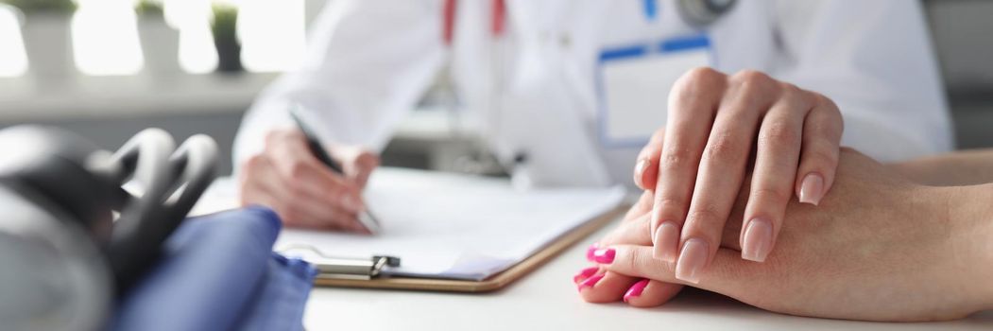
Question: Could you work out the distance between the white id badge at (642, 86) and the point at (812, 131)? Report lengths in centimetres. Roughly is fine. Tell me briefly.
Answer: 46 cm or so.

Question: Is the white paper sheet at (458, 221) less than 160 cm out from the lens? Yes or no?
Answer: yes

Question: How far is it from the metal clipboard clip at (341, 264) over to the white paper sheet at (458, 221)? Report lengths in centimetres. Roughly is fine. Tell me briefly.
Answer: They're about 23 cm apart.

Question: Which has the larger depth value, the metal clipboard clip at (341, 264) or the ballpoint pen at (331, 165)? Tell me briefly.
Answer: The ballpoint pen lies farther out.

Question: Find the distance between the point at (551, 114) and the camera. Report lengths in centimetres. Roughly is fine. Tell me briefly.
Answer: Depth: 134 cm.

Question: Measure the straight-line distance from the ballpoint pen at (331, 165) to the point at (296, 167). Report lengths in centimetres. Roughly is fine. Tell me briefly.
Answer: About 4 cm apart.

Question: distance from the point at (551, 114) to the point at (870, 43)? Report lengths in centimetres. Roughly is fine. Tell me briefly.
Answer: My estimate is 37 cm.

